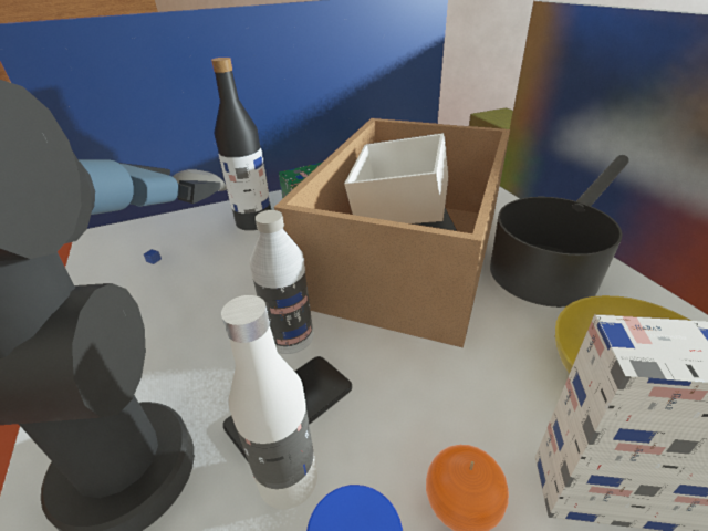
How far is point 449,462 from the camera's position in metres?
0.36

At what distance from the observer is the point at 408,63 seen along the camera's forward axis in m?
1.00

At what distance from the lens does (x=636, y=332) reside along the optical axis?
0.959 ft

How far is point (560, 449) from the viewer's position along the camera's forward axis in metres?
0.36

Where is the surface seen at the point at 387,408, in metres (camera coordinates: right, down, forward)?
(0.039, 0.167, 0.481)

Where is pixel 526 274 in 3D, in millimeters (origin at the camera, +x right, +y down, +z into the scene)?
(249, 14, 598)

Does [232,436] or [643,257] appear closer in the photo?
[232,436]

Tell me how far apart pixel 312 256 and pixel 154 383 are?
10.11 inches

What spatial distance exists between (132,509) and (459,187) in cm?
71.0

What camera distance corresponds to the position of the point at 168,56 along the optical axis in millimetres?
813

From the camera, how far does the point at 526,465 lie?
422 mm

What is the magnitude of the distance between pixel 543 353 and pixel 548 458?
0.18 meters

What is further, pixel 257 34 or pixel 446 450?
pixel 257 34

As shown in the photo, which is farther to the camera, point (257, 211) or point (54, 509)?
point (257, 211)

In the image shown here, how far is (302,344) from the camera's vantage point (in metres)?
0.55

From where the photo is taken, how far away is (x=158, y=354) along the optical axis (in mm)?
562

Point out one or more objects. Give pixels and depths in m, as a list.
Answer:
- pot (556, 233): 0.709 m
- bottle (281, 284): 0.484 m

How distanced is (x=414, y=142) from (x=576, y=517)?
0.55m
